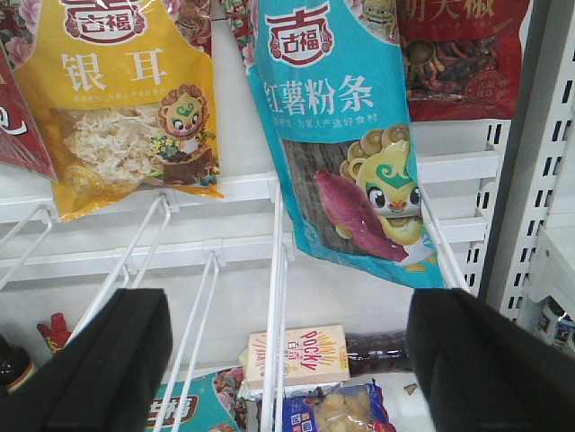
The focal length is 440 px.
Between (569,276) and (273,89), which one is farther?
(569,276)

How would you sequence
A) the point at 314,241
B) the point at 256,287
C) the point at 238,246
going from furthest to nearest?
the point at 256,287 → the point at 238,246 → the point at 314,241

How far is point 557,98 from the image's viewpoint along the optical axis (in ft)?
1.675

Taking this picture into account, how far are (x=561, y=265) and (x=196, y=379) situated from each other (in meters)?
0.545

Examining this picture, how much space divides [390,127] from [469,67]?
4.46 inches

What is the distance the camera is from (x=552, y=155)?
555mm

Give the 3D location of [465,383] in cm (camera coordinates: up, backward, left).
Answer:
(-3.3, -8.2, -3.3)

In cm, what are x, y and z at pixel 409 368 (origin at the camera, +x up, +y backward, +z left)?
(-25.0, -68.3, -18.9)

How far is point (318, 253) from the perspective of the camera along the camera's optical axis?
534 mm

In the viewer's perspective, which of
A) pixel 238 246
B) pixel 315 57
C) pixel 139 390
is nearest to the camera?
pixel 139 390

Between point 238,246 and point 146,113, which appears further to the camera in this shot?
point 238,246

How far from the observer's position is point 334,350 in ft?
2.199

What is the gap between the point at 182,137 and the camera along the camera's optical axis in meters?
0.469

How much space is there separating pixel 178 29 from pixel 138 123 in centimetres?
10.0

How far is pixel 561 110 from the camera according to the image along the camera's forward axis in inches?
20.43

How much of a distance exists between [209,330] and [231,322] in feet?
0.127

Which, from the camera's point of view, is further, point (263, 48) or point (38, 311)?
point (38, 311)

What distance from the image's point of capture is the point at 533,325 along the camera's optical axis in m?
0.710

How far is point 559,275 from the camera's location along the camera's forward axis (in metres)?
0.580

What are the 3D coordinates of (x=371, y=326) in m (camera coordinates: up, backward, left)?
(-0.197, -0.722, -0.139)

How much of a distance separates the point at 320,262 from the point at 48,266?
37.6 centimetres

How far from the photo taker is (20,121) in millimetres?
434
